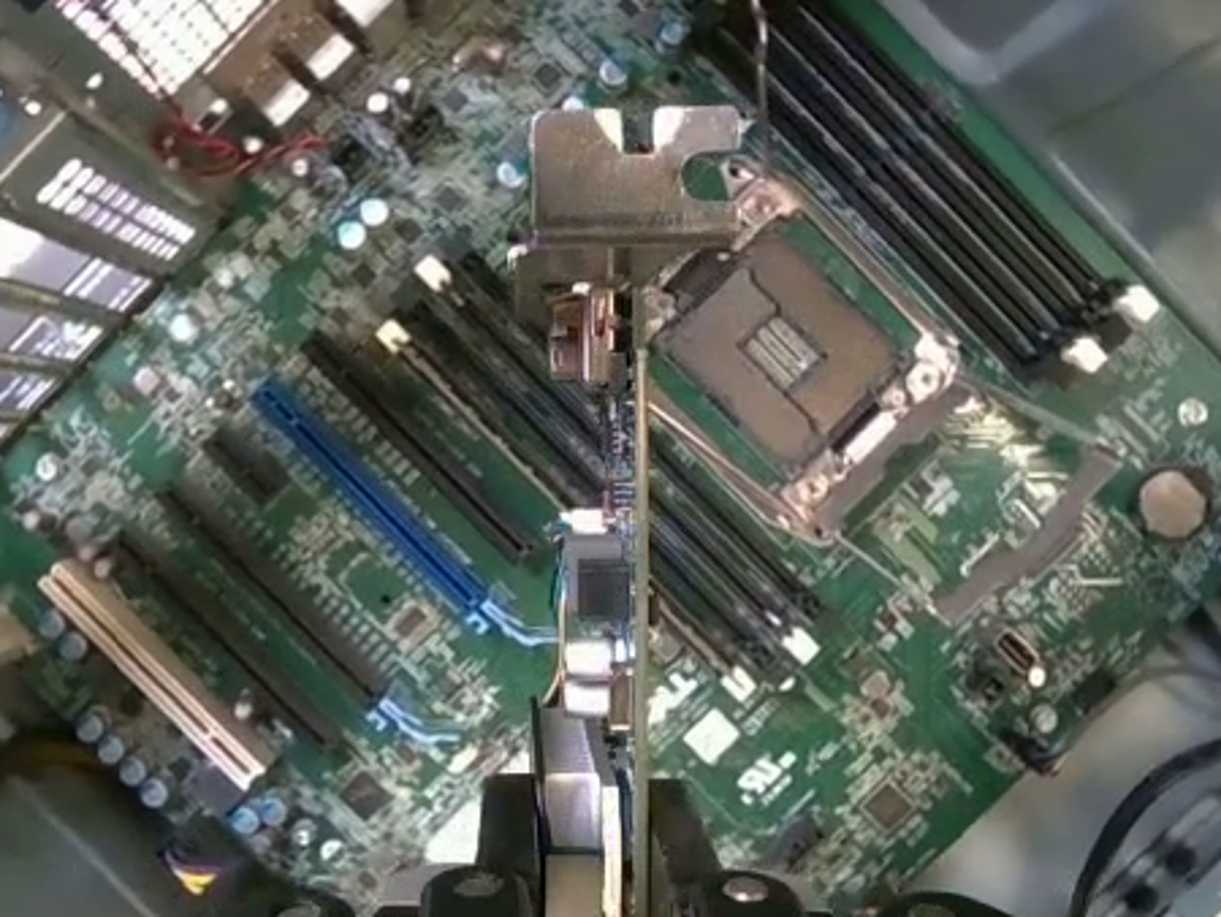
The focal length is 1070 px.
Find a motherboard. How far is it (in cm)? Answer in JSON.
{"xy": [956, 470], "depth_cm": 31.2}
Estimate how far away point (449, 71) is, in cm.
31.1
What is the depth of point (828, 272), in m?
0.311
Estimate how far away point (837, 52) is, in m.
0.306
